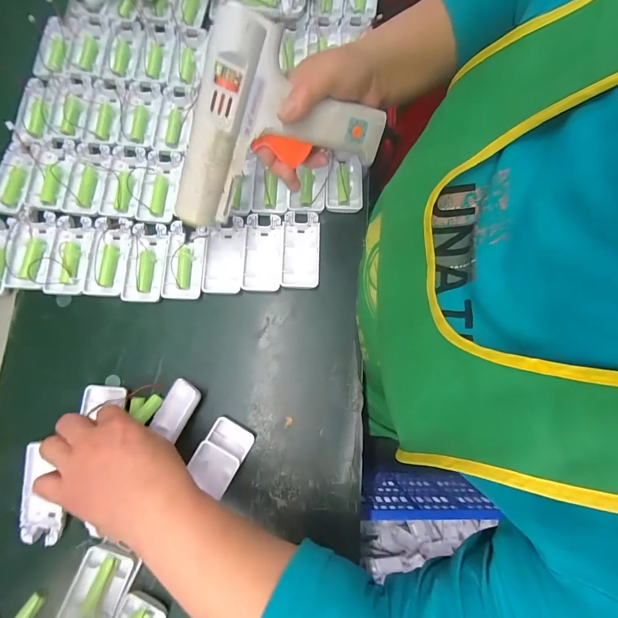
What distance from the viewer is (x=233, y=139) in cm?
28.5

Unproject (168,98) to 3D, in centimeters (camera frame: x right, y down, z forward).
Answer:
(-18.6, -28.0, 44.2)

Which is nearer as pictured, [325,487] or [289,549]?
[289,549]

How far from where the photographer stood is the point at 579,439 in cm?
15.8

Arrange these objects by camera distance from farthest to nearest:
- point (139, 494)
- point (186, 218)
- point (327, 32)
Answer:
point (327, 32) → point (186, 218) → point (139, 494)

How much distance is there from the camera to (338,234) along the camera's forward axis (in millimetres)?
414

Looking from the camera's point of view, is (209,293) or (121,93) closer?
(209,293)

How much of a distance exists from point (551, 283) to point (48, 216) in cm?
51.1

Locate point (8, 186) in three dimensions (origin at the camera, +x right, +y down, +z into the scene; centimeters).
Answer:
(-37.5, -15.3, 41.5)

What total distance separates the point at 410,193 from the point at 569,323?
0.182 meters

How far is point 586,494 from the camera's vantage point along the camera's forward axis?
0.496ft

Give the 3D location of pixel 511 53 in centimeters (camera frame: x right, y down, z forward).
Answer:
(14.1, -17.8, 23.1)

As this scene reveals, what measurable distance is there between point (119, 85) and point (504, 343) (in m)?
0.546

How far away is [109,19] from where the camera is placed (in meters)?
0.464

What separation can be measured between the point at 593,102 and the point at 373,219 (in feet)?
0.595

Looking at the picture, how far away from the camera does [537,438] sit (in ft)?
0.563

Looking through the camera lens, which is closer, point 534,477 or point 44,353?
point 534,477

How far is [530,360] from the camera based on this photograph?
183mm

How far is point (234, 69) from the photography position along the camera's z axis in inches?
10.25

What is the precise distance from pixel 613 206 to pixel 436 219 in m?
0.109

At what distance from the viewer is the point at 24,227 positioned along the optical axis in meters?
0.400

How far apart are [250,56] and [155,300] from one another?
0.261 m

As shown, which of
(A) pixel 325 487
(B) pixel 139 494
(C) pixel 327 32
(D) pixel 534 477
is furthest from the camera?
(C) pixel 327 32
